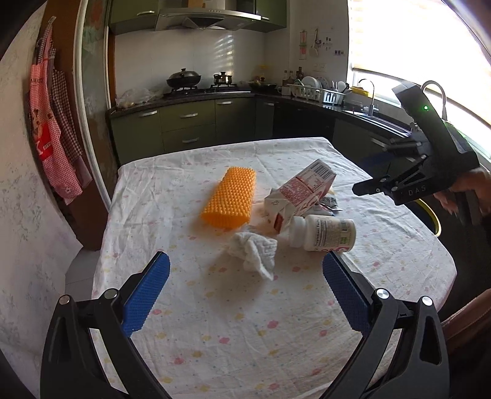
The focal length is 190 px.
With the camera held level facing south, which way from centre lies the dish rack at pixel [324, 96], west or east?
West.
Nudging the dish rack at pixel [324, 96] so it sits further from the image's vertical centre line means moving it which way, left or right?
Right.
